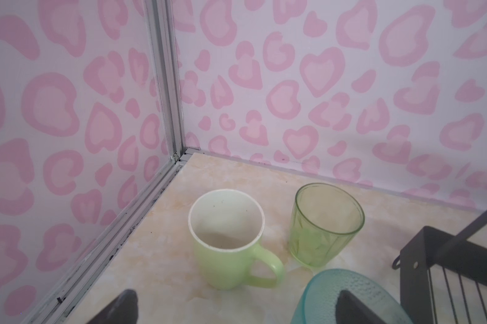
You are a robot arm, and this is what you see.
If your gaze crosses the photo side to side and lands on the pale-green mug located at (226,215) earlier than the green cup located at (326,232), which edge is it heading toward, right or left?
right
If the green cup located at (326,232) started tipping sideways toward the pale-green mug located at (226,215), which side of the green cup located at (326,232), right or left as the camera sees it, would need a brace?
left
